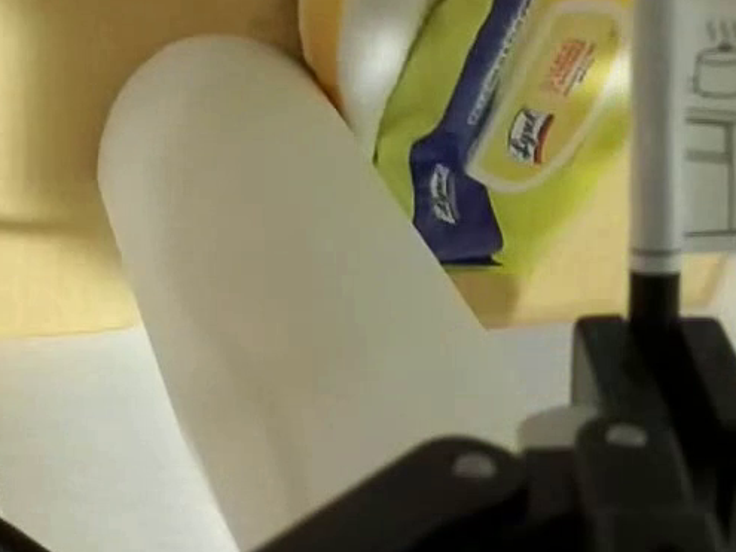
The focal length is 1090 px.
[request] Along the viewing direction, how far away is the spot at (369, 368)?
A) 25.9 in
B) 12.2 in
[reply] B
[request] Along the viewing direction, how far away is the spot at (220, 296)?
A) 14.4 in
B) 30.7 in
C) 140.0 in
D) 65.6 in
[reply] A
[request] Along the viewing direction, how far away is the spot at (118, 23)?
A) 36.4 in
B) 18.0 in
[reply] B
